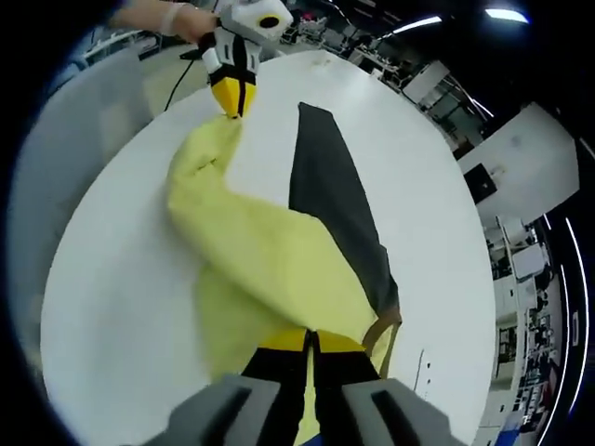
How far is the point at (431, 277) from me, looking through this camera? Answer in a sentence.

The point at (431, 277) is at a depth of 315 millimetres.

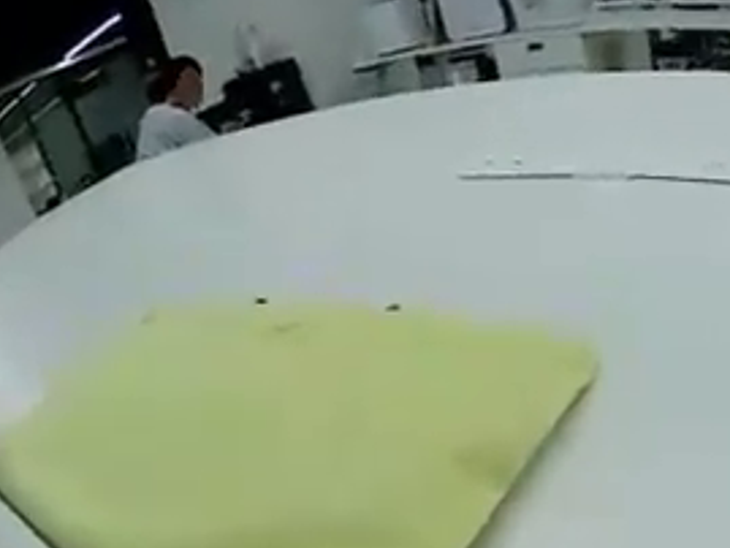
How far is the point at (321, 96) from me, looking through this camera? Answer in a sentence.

The point at (321, 96) is at a depth of 2823 millimetres.

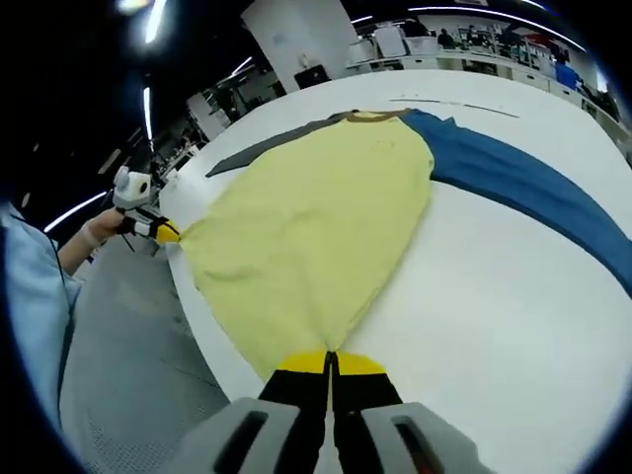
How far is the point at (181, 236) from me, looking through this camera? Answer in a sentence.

The point at (181, 236) is at a depth of 329 millimetres.

